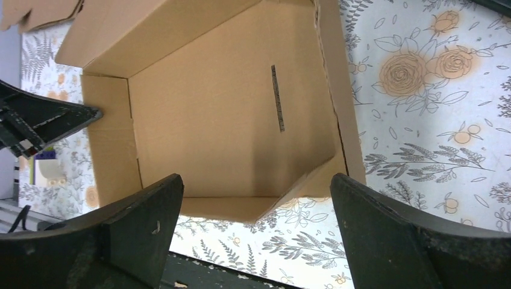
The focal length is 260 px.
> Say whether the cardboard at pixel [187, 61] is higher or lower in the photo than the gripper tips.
Higher.
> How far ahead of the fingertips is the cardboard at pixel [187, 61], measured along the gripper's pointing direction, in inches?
Roughly 7.3 in.
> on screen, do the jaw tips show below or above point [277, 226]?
Above.
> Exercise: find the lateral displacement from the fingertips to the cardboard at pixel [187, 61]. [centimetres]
8.1 cm left.
